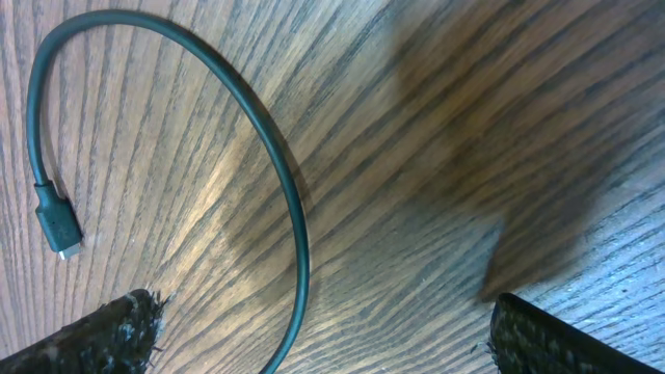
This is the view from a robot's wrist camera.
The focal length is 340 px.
To be in line with the plug at x=57, y=224, the fingertips should slide 12.6 centimetres to the left.
The along-axis distance from the fingertips to the plug at x=57, y=224 works out to 6.0 centimetres.
